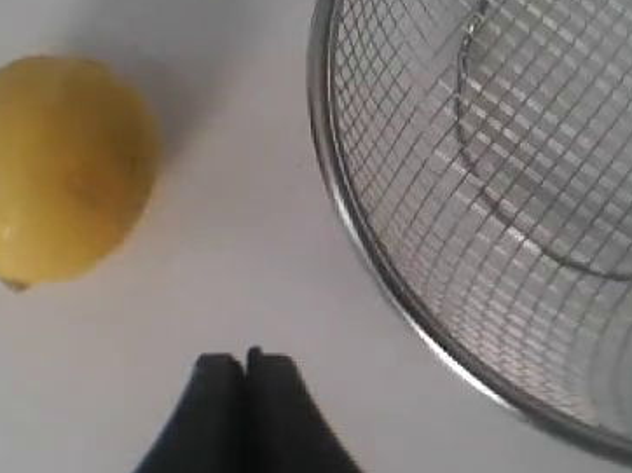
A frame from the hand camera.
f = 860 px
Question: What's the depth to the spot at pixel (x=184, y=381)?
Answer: Roughly 267 mm from the viewpoint.

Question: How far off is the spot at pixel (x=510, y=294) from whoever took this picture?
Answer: 269 mm from the camera.

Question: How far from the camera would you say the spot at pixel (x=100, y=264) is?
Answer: Maybe 271 mm.

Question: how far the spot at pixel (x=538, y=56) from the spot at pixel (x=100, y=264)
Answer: approx 152 mm

